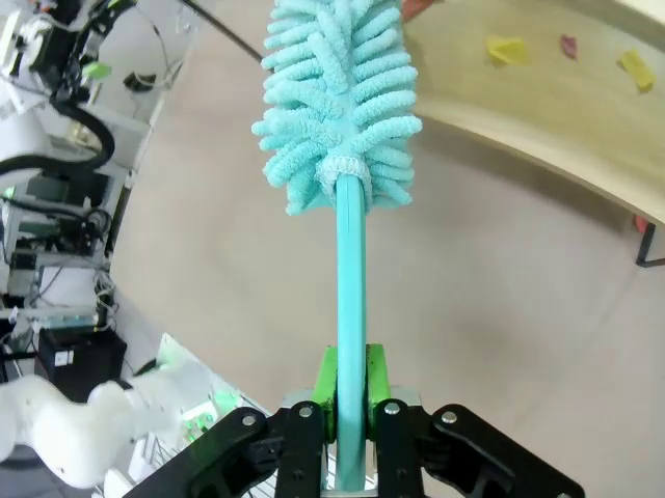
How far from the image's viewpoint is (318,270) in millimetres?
486

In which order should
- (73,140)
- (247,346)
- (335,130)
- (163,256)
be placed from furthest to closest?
(73,140) > (163,256) > (247,346) > (335,130)

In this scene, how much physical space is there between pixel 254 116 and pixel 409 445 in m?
0.54

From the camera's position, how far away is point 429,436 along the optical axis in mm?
96

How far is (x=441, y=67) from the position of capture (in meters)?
0.27

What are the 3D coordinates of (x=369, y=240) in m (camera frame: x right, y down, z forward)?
(0.047, -0.020, 0.460)

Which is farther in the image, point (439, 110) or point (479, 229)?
point (479, 229)

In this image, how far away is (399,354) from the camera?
1.438ft

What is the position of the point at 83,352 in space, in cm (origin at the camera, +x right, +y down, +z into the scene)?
(-133.3, 51.6, 167.8)

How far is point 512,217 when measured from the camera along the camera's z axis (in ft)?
1.28

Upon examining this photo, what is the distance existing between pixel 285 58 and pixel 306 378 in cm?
42.9

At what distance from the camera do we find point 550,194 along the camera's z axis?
1.225 feet

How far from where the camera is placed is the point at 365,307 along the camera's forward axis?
0.12m

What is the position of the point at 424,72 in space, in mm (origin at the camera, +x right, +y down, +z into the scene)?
(77, -152, 277)

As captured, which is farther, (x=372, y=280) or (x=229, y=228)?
(x=229, y=228)

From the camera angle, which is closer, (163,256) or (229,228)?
(229,228)

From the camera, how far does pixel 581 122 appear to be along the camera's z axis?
0.740 ft

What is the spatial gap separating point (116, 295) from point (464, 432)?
7.510 feet

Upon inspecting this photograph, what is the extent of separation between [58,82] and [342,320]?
0.49 meters

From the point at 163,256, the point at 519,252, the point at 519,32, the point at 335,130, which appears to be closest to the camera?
the point at 335,130

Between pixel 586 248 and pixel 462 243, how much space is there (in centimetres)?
14.8

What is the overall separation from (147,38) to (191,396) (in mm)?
2340

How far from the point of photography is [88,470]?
0.39 metres
